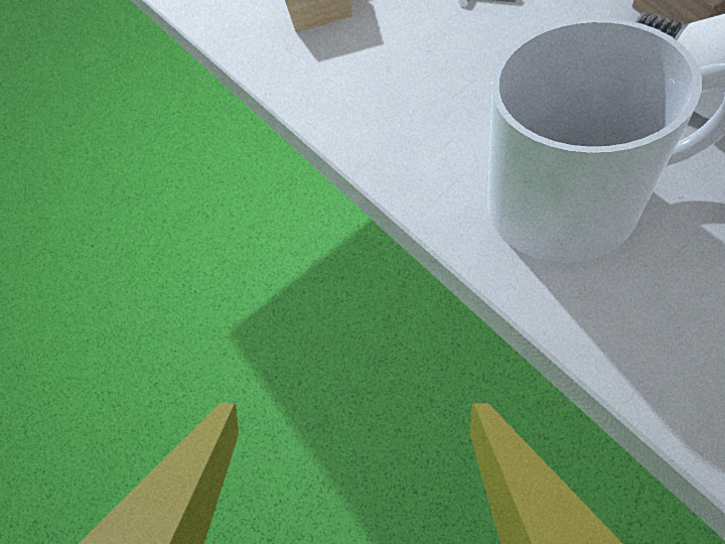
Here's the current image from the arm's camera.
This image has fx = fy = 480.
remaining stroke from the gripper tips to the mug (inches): 6.1
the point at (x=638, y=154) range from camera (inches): 7.3
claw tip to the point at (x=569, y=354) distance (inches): 5.4
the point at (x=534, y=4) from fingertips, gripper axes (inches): right 5.1; up 5.8; forward 11.4
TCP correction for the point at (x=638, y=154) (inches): right 4.3; up 2.6
